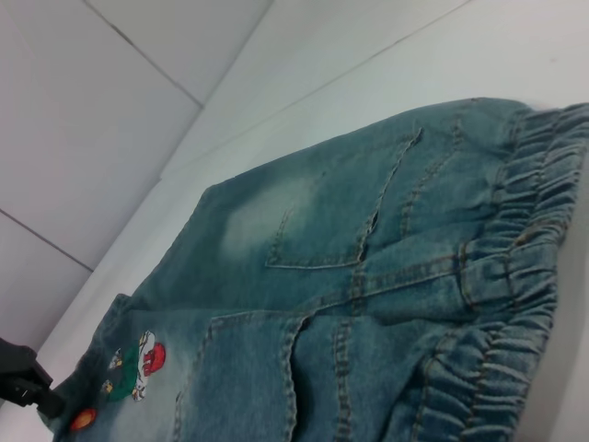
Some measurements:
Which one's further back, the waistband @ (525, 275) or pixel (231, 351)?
Pixel (231, 351)
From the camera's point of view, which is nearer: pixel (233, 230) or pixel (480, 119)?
Pixel (480, 119)
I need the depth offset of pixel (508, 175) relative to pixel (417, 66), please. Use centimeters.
-19.3 centimeters
